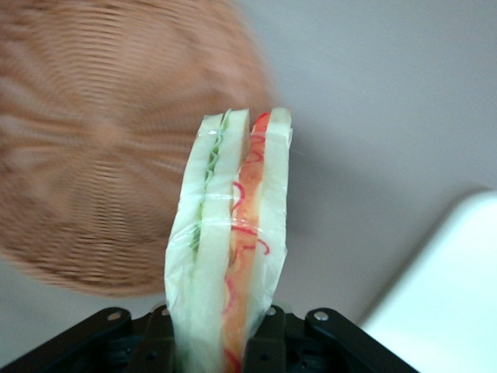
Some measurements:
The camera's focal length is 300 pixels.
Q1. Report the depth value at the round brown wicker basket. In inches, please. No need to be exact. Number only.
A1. 10

